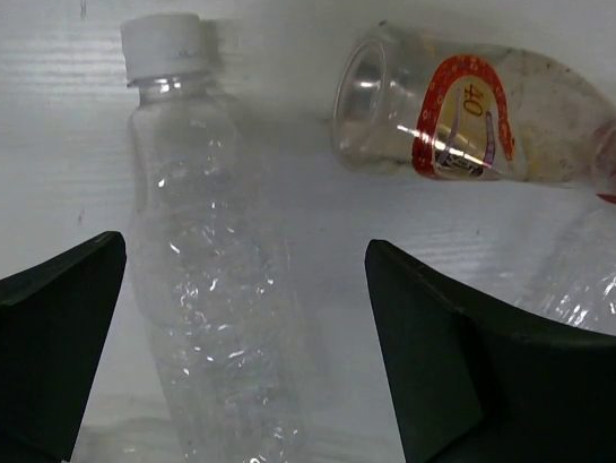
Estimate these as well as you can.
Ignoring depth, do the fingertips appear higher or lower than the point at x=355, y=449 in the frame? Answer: Higher.
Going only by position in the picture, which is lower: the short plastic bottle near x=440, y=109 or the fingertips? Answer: The fingertips.
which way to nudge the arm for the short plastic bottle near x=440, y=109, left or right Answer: Right.
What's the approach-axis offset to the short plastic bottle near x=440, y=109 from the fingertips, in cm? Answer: Approximately 3.2 cm.
